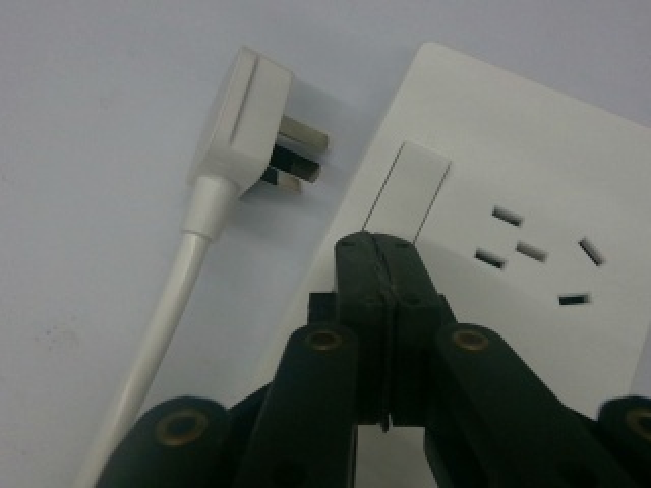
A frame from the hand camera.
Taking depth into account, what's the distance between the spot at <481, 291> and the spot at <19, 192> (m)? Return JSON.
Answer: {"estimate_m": 0.151}
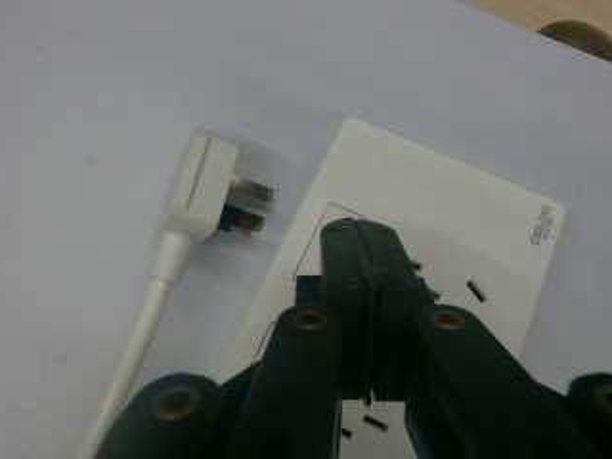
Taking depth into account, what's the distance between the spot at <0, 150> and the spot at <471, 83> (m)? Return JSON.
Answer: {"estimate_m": 0.206}
